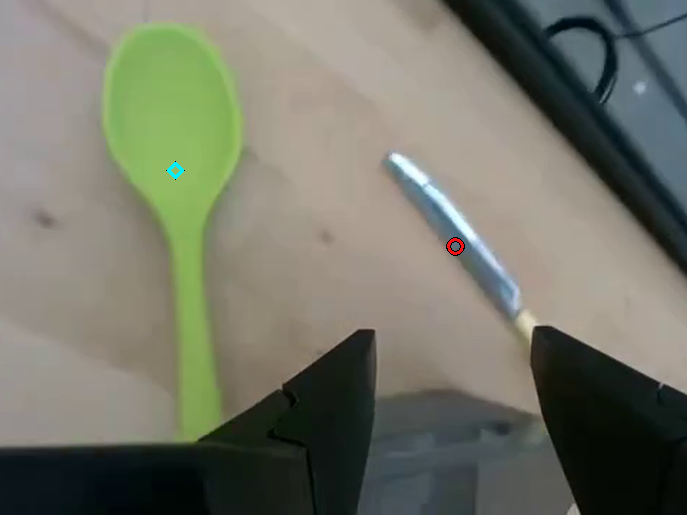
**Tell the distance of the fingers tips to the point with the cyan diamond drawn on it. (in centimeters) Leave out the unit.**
11.9

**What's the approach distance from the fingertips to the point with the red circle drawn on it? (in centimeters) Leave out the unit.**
12.6

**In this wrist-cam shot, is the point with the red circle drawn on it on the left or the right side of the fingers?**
right

